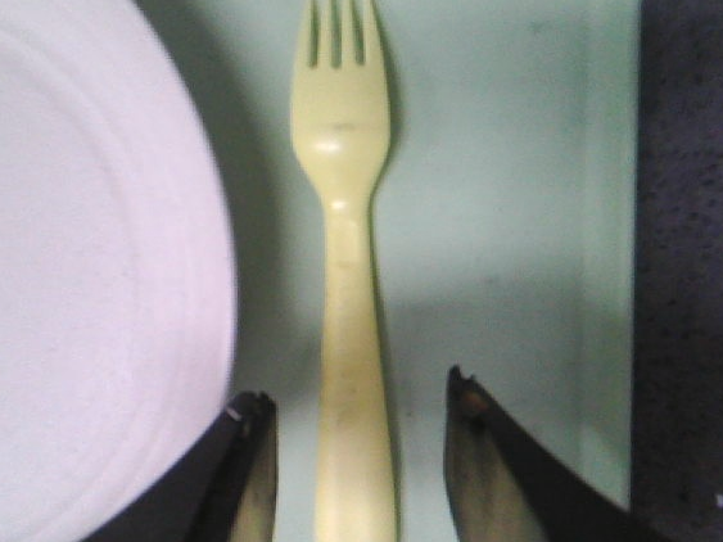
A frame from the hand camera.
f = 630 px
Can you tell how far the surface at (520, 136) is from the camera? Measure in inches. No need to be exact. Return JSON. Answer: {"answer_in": 7}
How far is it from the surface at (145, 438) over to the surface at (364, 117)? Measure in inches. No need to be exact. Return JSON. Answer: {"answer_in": 4}
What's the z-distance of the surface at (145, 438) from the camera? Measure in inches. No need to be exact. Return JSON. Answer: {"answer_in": 7}
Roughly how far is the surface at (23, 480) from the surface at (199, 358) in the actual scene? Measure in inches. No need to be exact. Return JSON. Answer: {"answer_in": 3}
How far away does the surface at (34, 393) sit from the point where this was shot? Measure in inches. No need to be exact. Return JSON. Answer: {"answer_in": 7}
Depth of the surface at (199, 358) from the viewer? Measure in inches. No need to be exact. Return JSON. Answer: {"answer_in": 7}
